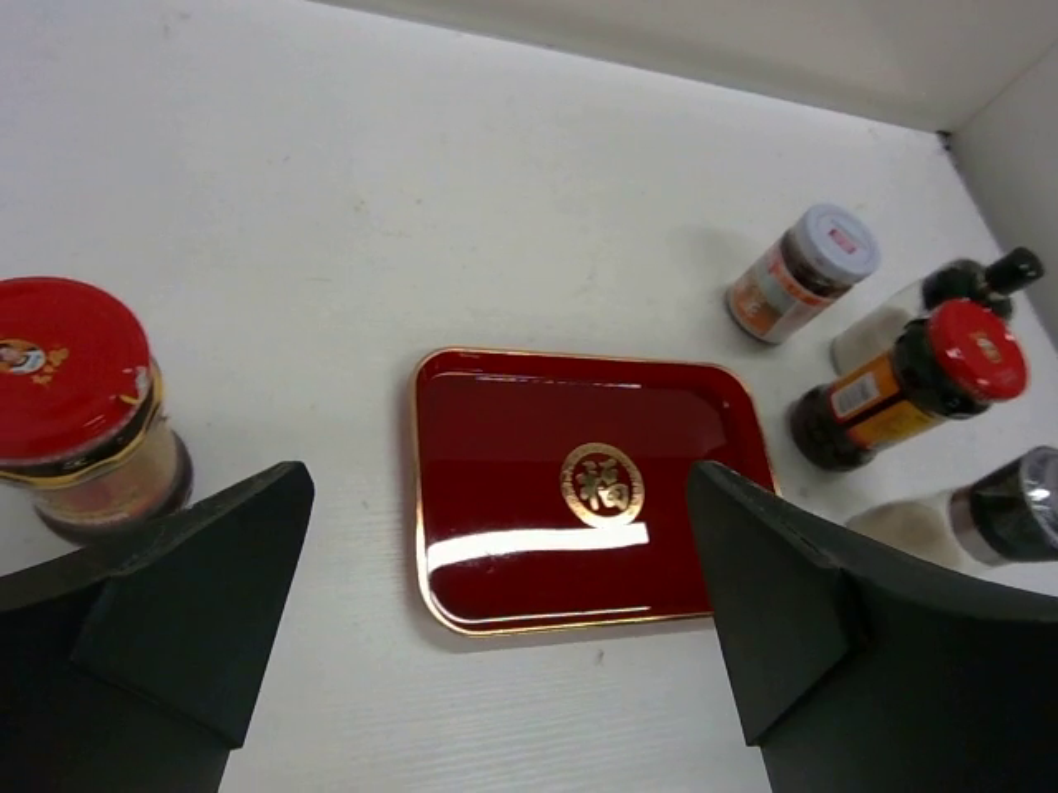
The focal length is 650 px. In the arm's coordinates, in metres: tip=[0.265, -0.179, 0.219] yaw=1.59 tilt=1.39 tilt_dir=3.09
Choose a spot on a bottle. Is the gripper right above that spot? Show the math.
Bottle: at (989, 284)
Going straight down, the gripper lands at: (375, 625)
Error right in the image ≈ 0.362 m
Error up in the image ≈ 0.211 m
Image right, in the arm's axes = (cos(yaw), sin(yaw)) = (cos(1.59), sin(1.59)) = (-0.019, 1.000)
Image up, in the arm's axes = (-sin(yaw), cos(yaw)) = (-1.000, -0.019)
Move = error right × image right + error up × image up = 0.362 × (-0.019, 1.000) + 0.211 × (-1.000, -0.019) = (-0.218, 0.358) m
New position = tip + move = (0.265, -0.179) + (-0.218, 0.358) = (0.047, 0.179) m
Distance to move = √((-0.218)² + 0.358²) = 0.419 m
Lined up (within 0.02 m)? 0.419 ≥ 0.02, so no
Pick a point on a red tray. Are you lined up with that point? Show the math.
Red tray: at (552, 458)
Going straight down, the gripper lands at: (375, 625)
Error right in the image ≈ 0.098 m
Error up in the image ≈ 0.103 m
Image right, in the arm's axes = (cos(yaw), sin(yaw)) = (cos(1.59), sin(1.59)) = (-0.019, 1.000)
Image up, in the arm's axes = (-sin(yaw), cos(yaw)) = (-1.000, -0.019)
Move = error right × image right + error up × image up = 0.098 × (-0.019, 1.000) + 0.103 × (-1.000, -0.019) = (-0.105, 0.096) m
New position = tip + move = (0.265, -0.179) + (-0.105, 0.096) = (0.160, -0.083) m
Distance to move = √((-0.105)² + 0.096²) = 0.142 m
Lined up (within 0.02 m)? 0.142 ≥ 0.02, so no
